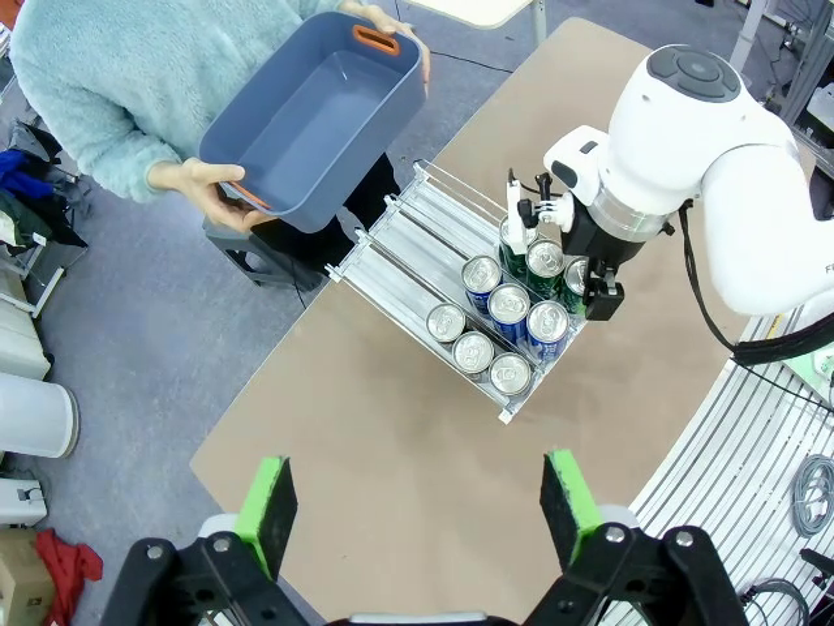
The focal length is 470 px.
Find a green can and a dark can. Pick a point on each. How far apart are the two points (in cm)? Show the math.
Green can: at (545, 260), depth: about 56.6 cm
Dark can: at (549, 322), depth: about 54.3 cm
Offset in the image plane: about 7.7 cm
Depth offset = 56.6 - 54.3 = 2.3 cm
Distance = sqrt(offset in the image plane^2 + depth offset^2) = sqrt(7.7^2 + 2.3^2) = 8.0 cm
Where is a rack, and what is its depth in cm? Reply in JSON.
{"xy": [404, 266], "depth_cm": 75.9}
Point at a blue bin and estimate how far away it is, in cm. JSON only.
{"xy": [334, 97], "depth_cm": 62.9}
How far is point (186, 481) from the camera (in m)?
1.694
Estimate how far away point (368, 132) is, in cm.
51.7
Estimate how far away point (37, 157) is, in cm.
175.8
